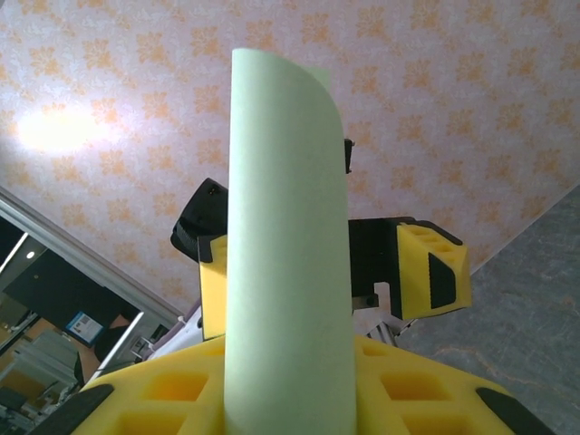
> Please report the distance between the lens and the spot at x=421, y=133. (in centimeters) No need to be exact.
67 cm
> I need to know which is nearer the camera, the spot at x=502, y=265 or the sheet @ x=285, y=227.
The sheet @ x=285, y=227
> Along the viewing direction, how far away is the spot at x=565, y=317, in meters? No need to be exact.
0.50 m
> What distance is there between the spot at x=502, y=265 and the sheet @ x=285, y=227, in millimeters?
705 mm
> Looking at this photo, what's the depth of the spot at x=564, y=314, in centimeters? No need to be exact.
50 cm
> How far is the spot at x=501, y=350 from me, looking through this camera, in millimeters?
541 mm
